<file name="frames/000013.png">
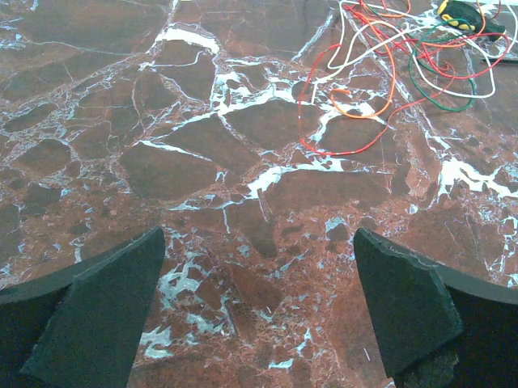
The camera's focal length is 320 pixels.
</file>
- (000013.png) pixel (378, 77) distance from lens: 330 mm
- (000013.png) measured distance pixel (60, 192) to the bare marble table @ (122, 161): 46 mm
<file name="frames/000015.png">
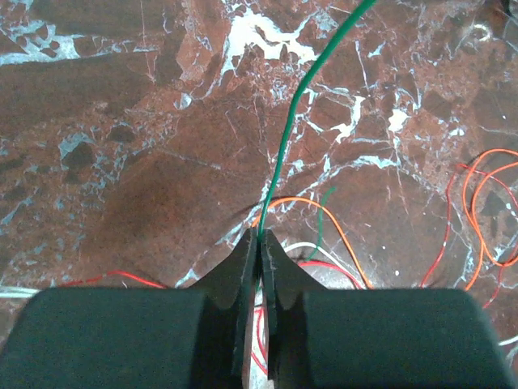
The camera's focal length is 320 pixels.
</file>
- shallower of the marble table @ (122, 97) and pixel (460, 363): Pixel (460, 363)
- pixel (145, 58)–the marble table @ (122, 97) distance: 28 mm
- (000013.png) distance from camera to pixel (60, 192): 219 mm
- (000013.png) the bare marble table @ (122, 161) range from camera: 238 mm
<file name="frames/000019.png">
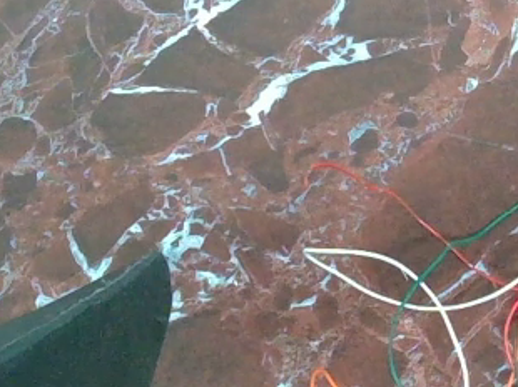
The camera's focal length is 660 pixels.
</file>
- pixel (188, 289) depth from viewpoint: 359 mm
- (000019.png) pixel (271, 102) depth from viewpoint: 392 mm
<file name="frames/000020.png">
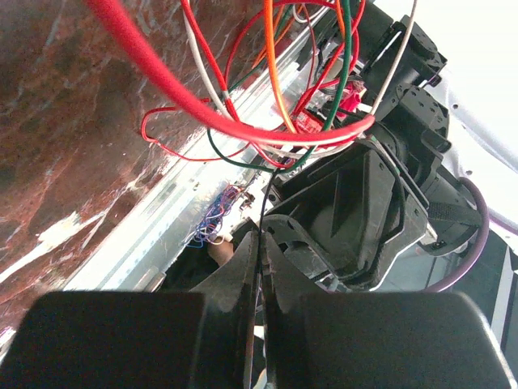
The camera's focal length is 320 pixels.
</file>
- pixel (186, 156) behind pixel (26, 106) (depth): 159 mm
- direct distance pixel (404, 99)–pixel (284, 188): 161 mm
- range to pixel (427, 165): 275 mm
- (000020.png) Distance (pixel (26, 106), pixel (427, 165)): 285 mm
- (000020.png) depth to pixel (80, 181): 117 mm
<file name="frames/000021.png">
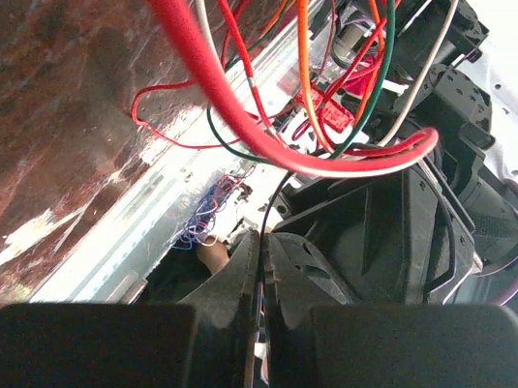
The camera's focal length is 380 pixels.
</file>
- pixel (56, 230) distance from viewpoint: 149 mm
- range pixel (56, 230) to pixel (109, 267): 137 mm
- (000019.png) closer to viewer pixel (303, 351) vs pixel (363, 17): Pixel (303, 351)
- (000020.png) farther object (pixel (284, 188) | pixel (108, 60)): Pixel (284, 188)
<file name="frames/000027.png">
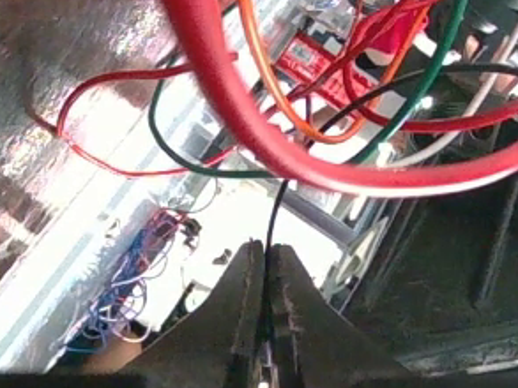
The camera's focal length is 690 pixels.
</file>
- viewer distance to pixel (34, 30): 95 mm
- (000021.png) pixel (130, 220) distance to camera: 252 mm
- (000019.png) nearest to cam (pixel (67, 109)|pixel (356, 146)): Pixel (356, 146)
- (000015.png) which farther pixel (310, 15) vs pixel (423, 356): Pixel (310, 15)
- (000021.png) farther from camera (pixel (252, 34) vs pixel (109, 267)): Pixel (109, 267)
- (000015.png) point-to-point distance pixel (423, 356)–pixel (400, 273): 246 mm
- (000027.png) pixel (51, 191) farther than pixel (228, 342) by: 92 mm
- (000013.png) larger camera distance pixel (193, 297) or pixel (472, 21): Pixel (472, 21)
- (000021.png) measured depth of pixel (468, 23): 367 mm
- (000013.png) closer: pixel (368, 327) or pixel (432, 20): Pixel (368, 327)
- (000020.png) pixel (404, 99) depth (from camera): 297 mm
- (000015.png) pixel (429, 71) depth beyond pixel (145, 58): 72 mm
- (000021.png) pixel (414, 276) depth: 132 mm
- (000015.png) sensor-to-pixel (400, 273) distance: 251 mm
